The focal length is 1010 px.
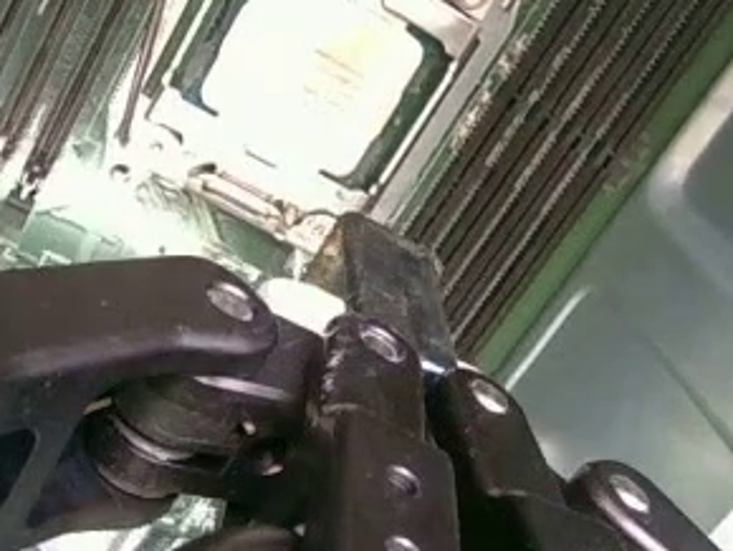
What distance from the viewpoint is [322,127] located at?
0.248 m

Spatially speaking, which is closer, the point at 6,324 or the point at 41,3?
the point at 6,324

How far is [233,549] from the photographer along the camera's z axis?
8.7 centimetres

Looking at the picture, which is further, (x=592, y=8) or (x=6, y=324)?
(x=592, y=8)

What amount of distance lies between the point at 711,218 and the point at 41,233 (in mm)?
168

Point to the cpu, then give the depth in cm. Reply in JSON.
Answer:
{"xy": [304, 72], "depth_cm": 24.1}

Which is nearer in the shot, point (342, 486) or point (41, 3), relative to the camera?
point (342, 486)

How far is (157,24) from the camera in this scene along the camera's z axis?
234mm

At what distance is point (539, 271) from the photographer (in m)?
0.277

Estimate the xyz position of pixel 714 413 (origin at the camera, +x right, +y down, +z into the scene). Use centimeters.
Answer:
(7.1, 2.8, 20.9)

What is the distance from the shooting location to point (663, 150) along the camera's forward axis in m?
0.270

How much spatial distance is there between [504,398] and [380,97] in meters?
0.122

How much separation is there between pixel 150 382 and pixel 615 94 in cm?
18.1

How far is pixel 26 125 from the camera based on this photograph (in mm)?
243

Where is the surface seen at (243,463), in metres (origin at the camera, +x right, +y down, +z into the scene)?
(-0.014, 0.022, 0.116)

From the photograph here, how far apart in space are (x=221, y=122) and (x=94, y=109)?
3.2 centimetres

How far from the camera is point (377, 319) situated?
5.53 inches

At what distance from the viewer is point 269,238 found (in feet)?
0.875
